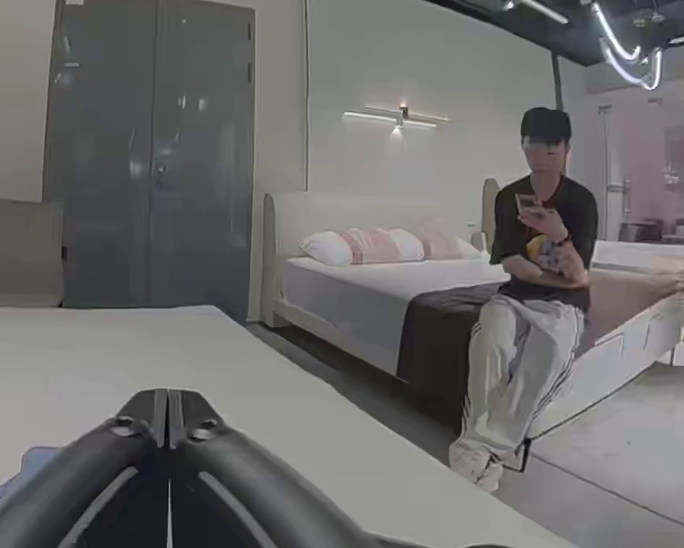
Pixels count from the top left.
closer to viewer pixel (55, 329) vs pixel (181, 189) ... pixel (55, 329)
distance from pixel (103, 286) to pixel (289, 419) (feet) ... 7.9
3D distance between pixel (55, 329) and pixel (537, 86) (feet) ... 18.0
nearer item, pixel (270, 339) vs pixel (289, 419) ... pixel (289, 419)
